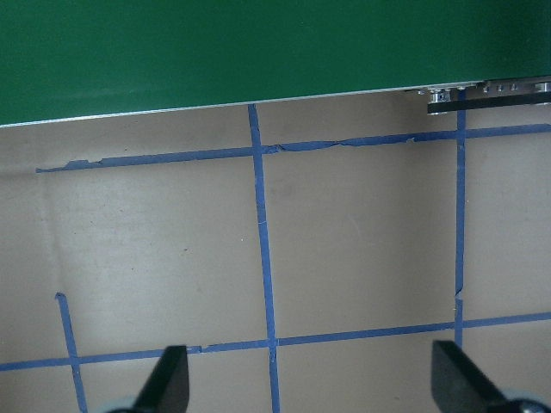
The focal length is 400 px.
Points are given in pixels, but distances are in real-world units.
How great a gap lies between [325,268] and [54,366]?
359 mm

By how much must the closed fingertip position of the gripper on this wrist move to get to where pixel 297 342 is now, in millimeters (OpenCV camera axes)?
(14, 114, 345)

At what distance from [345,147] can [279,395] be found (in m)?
0.326

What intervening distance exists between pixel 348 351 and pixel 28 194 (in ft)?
1.400

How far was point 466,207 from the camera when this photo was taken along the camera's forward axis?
0.483 metres

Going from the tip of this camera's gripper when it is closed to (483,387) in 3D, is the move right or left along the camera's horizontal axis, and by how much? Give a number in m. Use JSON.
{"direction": "right", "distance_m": 0.046}

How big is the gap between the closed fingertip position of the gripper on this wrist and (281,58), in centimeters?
28.7

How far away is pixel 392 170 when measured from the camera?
0.470 metres

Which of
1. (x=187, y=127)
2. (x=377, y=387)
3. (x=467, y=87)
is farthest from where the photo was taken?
(x=377, y=387)

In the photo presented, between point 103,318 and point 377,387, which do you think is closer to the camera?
point 103,318

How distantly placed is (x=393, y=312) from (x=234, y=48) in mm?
361

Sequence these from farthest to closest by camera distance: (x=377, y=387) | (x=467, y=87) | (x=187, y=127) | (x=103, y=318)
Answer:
(x=377, y=387) > (x=103, y=318) > (x=187, y=127) > (x=467, y=87)

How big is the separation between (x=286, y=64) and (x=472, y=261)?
1.085 ft

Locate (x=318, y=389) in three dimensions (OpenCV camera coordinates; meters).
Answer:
(0.053, 0.237, 0.518)

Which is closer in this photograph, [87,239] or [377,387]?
[87,239]

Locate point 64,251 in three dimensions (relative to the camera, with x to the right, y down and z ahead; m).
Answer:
(-0.250, 0.053, 0.470)

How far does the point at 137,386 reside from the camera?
1.661ft

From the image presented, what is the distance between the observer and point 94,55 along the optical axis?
1.192ft

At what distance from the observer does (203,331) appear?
0.497 meters

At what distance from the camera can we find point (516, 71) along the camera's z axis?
0.382 m

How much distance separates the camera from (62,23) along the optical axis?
1.173 feet

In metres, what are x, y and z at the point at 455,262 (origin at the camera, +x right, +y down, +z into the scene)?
(0.221, 0.070, 0.495)

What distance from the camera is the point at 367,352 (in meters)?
0.512

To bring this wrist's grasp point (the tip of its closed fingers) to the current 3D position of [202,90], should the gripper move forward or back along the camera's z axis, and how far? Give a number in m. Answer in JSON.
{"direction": "forward", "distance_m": 0.212}

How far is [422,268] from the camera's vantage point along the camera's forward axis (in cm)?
49.4

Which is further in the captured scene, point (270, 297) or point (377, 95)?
point (270, 297)
